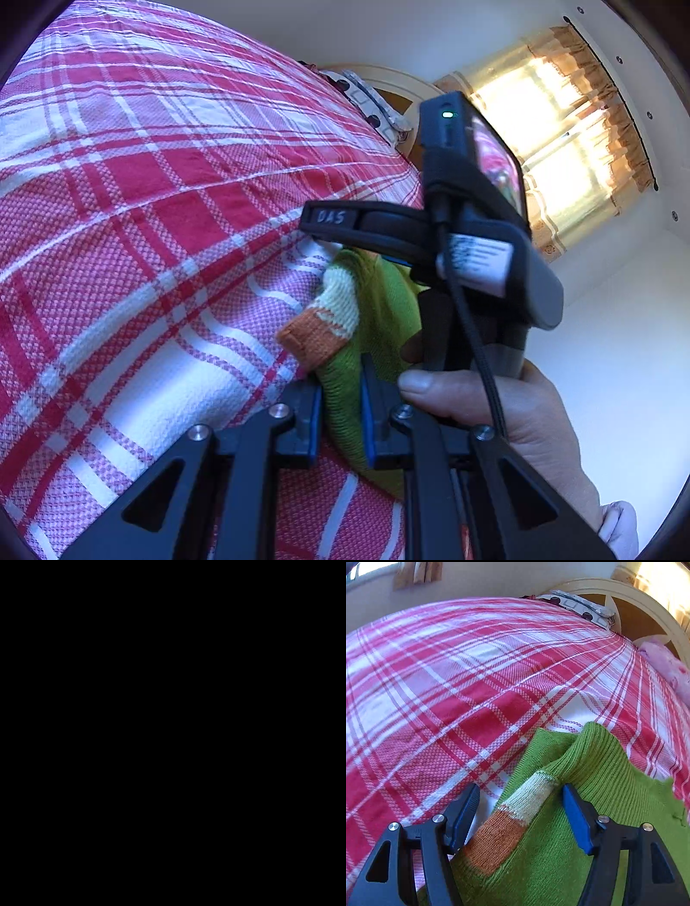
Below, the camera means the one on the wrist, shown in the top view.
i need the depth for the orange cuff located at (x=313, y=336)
0.101 m
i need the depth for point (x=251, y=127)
0.195 m
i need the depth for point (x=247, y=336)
0.105 m
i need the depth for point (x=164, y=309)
0.081 m
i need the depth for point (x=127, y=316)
0.066 m
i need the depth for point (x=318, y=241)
0.196 m
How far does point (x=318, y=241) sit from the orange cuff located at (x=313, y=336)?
0.110 m
